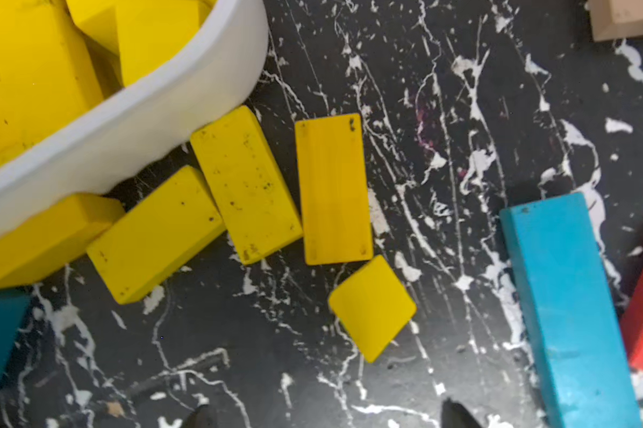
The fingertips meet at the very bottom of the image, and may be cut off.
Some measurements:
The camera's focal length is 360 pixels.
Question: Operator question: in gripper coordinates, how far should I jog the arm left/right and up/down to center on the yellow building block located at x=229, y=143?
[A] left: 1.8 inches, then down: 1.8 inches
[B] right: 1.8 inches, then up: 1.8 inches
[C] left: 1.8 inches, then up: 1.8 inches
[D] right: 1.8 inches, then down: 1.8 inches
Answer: [C] left: 1.8 inches, then up: 1.8 inches

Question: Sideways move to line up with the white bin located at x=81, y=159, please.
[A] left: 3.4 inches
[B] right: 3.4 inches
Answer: [A] left: 3.4 inches

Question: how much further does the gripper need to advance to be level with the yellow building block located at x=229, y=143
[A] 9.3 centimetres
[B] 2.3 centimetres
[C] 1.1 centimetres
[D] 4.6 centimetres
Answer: [A] 9.3 centimetres

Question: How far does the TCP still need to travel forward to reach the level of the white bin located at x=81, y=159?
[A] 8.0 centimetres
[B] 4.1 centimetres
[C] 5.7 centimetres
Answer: [C] 5.7 centimetres

